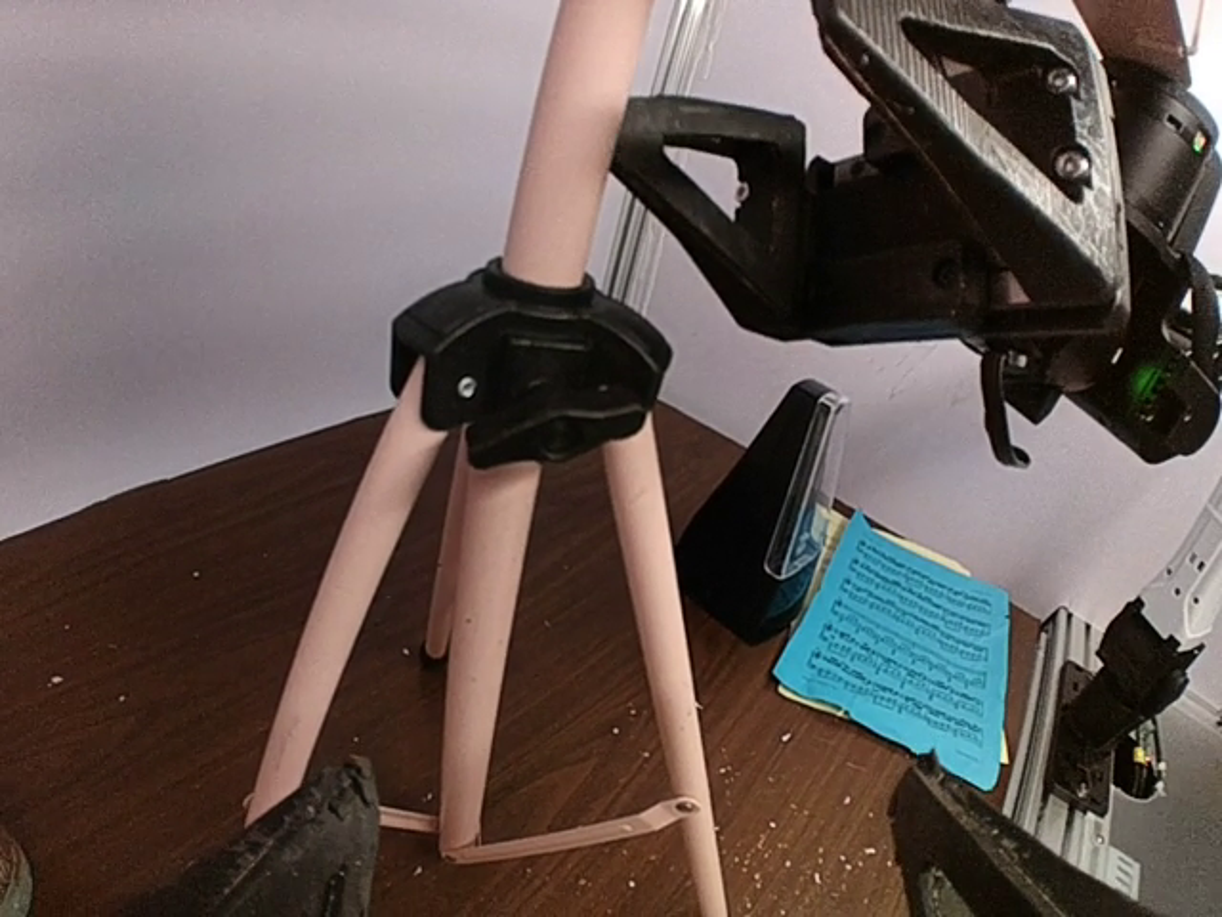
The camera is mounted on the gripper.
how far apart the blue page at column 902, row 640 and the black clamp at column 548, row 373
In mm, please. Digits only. 513
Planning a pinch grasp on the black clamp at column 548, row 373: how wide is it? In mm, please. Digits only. 51
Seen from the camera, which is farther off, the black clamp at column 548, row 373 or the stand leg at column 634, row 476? stand leg
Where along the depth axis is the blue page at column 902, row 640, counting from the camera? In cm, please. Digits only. 54.1
